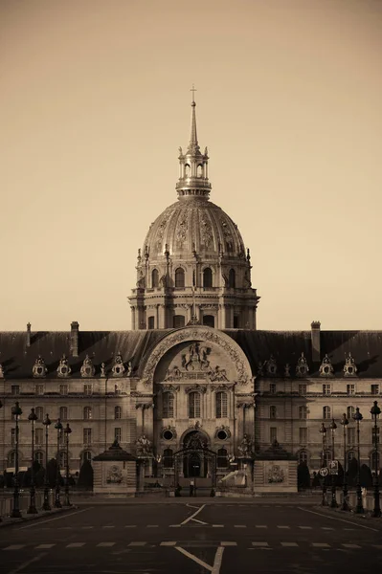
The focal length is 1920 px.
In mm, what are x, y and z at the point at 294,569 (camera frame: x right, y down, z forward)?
(2942, 8049, 54656)

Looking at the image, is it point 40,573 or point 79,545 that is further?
point 79,545

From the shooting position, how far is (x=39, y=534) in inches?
2908

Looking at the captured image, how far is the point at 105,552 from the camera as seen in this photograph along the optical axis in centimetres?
6200

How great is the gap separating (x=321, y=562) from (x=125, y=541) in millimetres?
11736

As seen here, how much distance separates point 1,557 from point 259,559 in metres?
8.05

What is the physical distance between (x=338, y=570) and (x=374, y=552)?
7.66 m

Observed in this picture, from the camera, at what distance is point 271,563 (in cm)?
5681

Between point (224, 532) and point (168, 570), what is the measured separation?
20146 millimetres

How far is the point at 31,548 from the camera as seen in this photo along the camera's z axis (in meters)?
64.2

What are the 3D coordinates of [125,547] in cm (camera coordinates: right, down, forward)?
(-218, 873, 6425)

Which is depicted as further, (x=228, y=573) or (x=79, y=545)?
(x=79, y=545)

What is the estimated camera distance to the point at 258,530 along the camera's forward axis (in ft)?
251

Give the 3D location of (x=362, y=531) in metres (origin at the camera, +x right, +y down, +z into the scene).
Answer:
(6.81, 9.73, 76.38)

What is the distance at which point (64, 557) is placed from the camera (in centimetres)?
6000

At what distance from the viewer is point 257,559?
193ft

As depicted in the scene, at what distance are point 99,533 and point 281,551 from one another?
1391 cm

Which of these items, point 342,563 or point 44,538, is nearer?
point 342,563

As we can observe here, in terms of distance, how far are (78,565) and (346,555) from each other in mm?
9104

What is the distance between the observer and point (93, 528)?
260ft

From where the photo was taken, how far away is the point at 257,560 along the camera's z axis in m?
58.3
